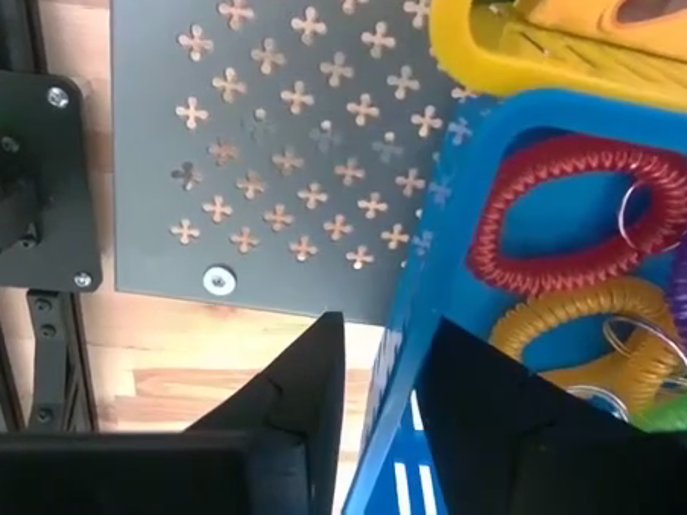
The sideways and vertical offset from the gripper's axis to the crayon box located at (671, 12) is 1.8 in right and 2.5 in up.
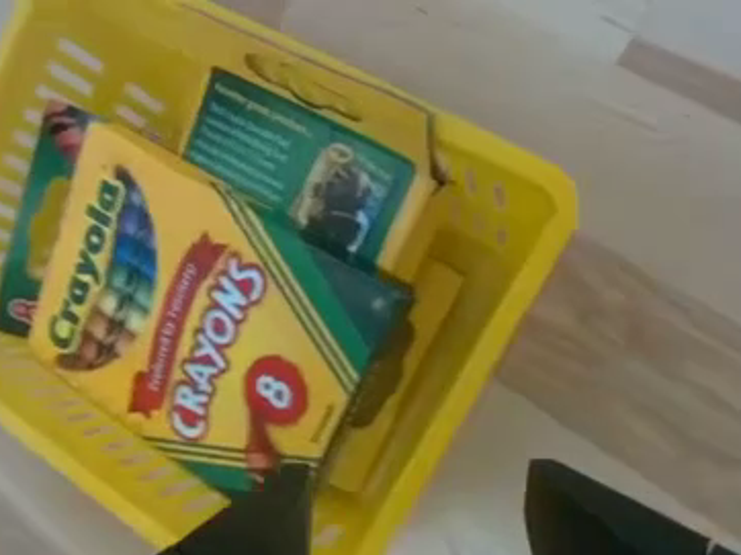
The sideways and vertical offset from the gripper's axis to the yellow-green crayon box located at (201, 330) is 2.1 in left and 0.3 in up.
